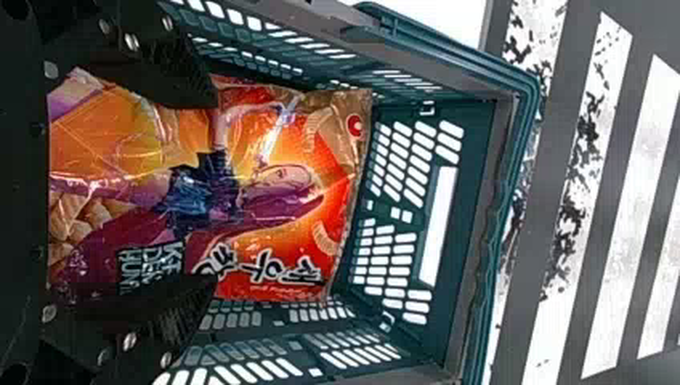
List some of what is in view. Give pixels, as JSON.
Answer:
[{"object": "crate", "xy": [424, 217]}, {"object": "snack bag", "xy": [313, 199]}]

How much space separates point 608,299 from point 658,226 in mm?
804

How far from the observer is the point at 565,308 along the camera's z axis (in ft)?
7.079

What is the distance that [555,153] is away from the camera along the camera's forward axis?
6.066 ft

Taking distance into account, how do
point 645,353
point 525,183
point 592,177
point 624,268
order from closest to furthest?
point 525,183 < point 592,177 < point 624,268 < point 645,353

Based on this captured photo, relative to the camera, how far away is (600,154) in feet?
6.890

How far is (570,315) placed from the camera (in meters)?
2.201

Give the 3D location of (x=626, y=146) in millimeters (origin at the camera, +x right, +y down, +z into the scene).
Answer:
(1870, -289, 2251)

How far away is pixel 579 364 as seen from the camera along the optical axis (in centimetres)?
237.7

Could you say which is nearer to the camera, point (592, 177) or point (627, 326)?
point (592, 177)

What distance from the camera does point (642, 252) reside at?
263.0cm

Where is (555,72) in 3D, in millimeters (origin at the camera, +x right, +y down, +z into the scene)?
(1094, -600, 1751)

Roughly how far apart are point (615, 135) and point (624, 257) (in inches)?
37.58

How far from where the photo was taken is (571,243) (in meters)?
2.078

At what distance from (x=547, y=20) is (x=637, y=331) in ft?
8.833

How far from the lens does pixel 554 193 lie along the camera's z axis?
6.236 feet

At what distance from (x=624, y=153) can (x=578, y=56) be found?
2.856ft

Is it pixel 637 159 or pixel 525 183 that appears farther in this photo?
pixel 637 159
